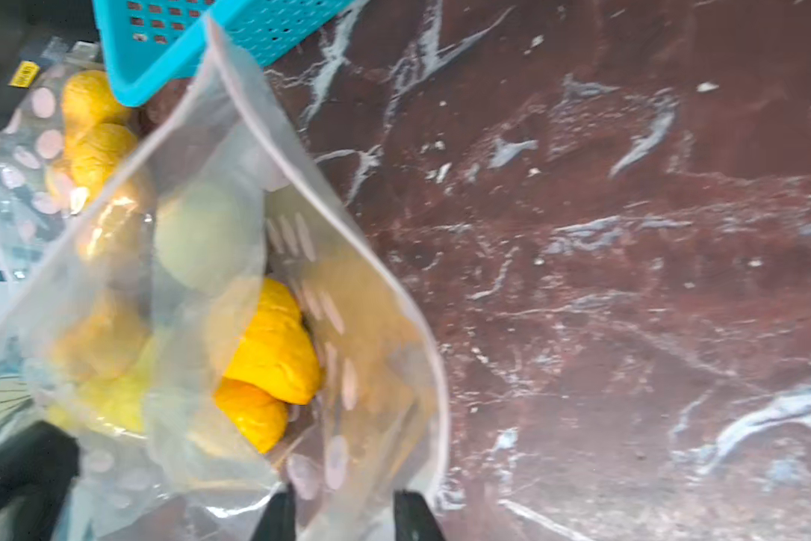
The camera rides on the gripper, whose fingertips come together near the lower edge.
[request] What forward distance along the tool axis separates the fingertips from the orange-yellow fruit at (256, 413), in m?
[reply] 0.202 m
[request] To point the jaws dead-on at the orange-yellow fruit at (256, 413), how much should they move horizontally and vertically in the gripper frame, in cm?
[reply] left by 6.2 cm, then down by 17.8 cm
